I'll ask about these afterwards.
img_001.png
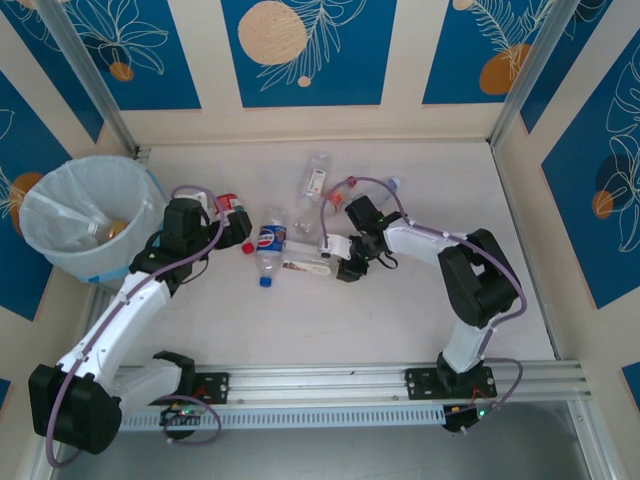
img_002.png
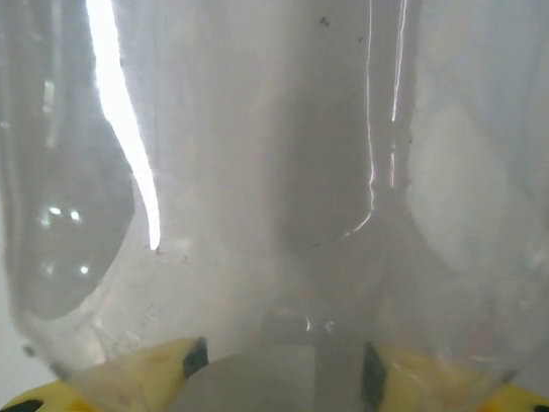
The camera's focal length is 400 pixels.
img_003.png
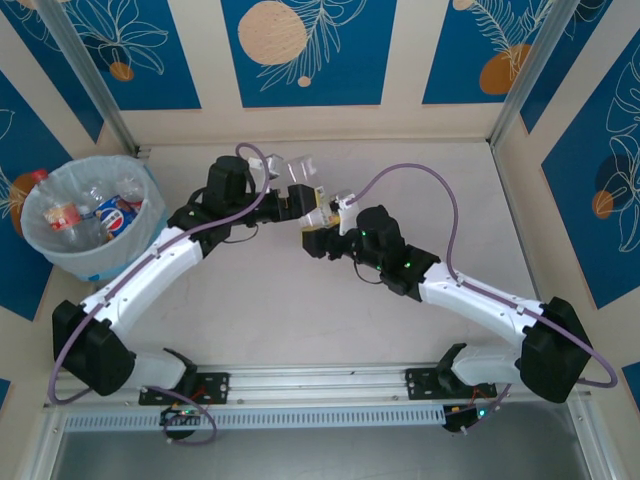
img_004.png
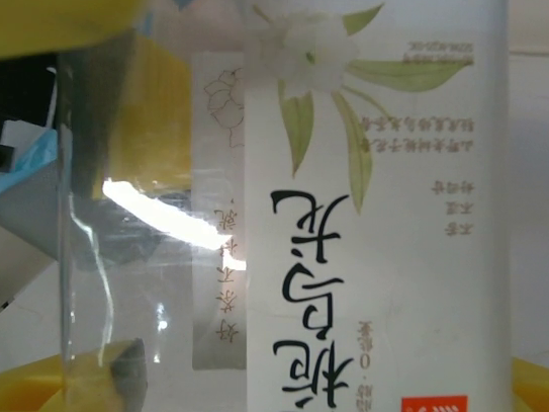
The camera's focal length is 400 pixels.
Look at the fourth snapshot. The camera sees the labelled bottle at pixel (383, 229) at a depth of 6.1 centimetres.
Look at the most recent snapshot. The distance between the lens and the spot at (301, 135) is 6.4 centimetres.
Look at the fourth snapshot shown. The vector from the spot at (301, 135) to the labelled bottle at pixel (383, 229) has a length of 2.0 centimetres.
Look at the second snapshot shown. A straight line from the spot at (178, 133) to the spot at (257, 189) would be 3.9 centimetres long.
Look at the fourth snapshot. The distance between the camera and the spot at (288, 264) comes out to 6.2 centimetres.
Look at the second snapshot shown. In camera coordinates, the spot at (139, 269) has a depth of 15.6 centimetres.
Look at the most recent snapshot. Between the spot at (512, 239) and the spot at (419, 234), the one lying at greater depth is the spot at (512, 239).
